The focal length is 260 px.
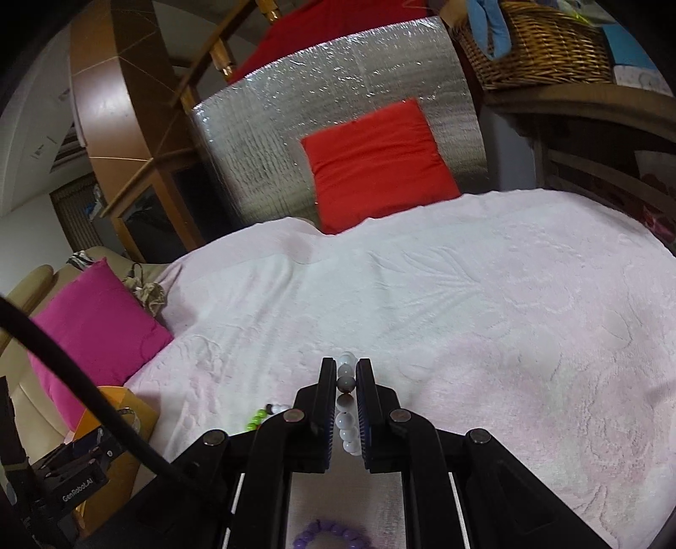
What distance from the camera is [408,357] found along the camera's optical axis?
0.224 meters

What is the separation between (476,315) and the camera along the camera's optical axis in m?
0.232

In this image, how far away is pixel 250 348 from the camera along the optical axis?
0.334 m

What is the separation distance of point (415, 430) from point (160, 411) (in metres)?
0.380

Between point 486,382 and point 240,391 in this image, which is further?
point 240,391

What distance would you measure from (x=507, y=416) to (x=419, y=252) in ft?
0.910

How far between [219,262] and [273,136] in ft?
1.752

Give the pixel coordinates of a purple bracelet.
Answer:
(330,534)

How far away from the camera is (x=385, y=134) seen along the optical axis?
65.6cm

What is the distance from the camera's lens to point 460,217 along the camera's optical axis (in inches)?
17.06

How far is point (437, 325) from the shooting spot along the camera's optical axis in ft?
0.792

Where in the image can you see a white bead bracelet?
[347, 422]

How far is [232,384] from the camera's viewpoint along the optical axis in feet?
0.937

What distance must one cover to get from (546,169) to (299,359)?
105.1 centimetres

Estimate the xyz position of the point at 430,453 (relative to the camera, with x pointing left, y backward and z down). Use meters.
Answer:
(-0.024, -0.059, 0.043)

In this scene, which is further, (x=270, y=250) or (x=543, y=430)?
(x=270, y=250)

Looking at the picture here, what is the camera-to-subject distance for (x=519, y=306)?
0.717 feet

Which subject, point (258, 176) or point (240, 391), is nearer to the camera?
point (240, 391)

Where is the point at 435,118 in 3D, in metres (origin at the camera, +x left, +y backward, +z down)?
(-0.309, -0.674, -0.593)
